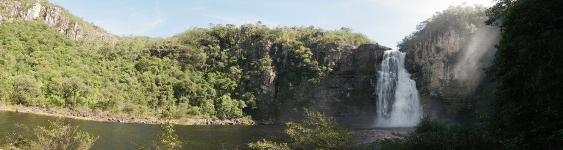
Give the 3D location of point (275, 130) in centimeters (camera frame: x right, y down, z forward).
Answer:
(-93, 866, 4359)

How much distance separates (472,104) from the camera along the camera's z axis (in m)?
44.7

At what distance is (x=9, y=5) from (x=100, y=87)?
4237 centimetres

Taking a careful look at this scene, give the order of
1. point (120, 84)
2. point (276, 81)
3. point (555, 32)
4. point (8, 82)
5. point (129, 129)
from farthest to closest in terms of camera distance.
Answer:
point (276, 81) > point (120, 84) > point (8, 82) > point (129, 129) > point (555, 32)

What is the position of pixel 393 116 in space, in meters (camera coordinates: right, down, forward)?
(21.20, 7.90, 52.91)

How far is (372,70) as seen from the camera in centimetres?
6003

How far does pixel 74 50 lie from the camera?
6550cm

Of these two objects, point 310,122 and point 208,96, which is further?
point 208,96

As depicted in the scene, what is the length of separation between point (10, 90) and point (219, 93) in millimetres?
35691

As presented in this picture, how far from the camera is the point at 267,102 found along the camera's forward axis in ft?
212

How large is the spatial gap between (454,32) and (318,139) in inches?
1963

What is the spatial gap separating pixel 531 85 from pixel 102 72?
231 ft

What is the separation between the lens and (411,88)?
174 feet

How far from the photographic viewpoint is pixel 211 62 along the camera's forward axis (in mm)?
75312

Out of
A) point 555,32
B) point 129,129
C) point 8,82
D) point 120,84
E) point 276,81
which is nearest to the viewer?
point 555,32

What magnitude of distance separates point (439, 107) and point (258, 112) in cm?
3654

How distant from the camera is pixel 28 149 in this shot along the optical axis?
11.7m

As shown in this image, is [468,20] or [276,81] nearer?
[468,20]

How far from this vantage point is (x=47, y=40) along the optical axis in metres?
64.0

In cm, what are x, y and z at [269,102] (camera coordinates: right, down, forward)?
(-283, 630, 6456)

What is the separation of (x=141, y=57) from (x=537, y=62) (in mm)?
75745

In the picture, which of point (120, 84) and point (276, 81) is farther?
point (276, 81)

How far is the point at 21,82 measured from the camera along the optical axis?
45.3 meters
